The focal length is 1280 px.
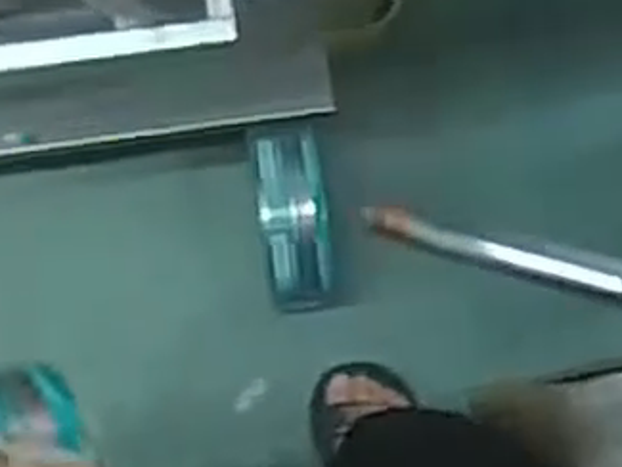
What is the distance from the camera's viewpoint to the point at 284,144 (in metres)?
1.201

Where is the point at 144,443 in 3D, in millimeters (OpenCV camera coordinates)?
(-171, 216, 1332)

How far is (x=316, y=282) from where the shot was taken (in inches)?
48.38

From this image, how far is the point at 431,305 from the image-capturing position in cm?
131.9

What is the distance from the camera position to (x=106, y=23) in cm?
77.5

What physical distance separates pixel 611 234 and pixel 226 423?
61.8cm

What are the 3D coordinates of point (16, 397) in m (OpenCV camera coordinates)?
(-0.131, 0.073, 0.581)

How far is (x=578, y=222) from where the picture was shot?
1.687m

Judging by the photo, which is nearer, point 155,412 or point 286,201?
point 286,201

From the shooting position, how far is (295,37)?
121.7 centimetres

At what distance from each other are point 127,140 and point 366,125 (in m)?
0.587

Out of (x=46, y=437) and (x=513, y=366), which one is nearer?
(x=46, y=437)

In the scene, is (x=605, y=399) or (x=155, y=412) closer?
(x=605, y=399)

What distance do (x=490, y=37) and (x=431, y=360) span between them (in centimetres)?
57.2

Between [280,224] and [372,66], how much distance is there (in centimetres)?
62.1

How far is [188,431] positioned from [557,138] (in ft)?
2.202

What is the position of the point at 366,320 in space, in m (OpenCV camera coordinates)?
(0.058, 0.090, 1.327)

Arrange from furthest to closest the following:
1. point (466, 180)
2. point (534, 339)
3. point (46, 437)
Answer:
point (466, 180), point (534, 339), point (46, 437)

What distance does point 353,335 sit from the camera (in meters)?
1.328

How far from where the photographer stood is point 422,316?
1321 mm

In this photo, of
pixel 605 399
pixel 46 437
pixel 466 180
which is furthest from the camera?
pixel 466 180

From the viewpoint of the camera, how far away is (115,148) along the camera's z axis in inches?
49.88

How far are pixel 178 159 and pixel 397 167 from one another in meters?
0.364
